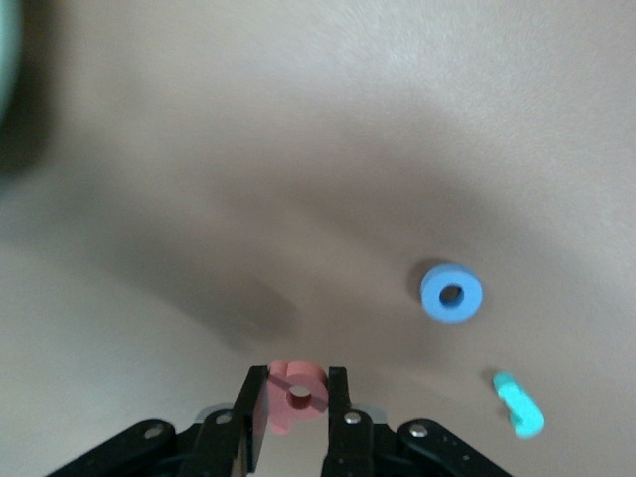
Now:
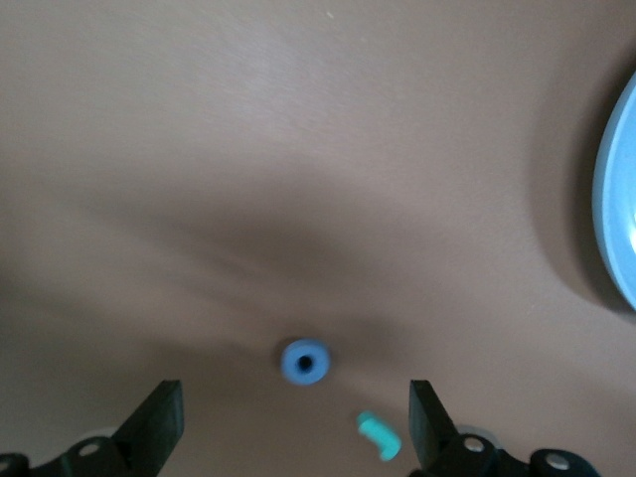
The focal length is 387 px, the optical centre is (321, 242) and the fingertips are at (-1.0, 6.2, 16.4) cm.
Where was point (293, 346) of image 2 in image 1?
[435, 273]
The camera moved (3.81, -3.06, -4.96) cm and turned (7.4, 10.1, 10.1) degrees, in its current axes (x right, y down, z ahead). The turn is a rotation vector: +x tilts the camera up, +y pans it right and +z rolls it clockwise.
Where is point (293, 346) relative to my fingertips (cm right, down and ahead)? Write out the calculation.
Match in image 1: (435, 273)
Lens distortion: small
With the camera's turn undone = (435, 273) rotated by (-7.4, -10.1, -10.1) degrees = (373, 308)
Disparity in x = 373 - 293 = 80 px
Pixels from centre = 373 - 321 = 52 px
Depth = (focal length × move right - pixels from centre × move ahead) / disparity = (387 × 3.81 - 52 × (-4.96)) / 80 = (1474.47 - (-257.92)) / 80 = 1732.39 / 80 = 21.7 cm
Right of the camera = (x - centre x) × depth / focal length = (293 - 321) × 21.7 / 387 = -1.6 cm
Down from the camera = (y - centre y) × depth / focal length = (346 - 242) × 21.7 / 387 = 5.8 cm
From the fingertips = (right, down, depth) - fingertips = (-1.6, 5.8, 21.7) - (-1.0, 6.2, 16.4) = (-0.6, -0.4, 5.3) cm
Would the fingertips close on that exact spot? no
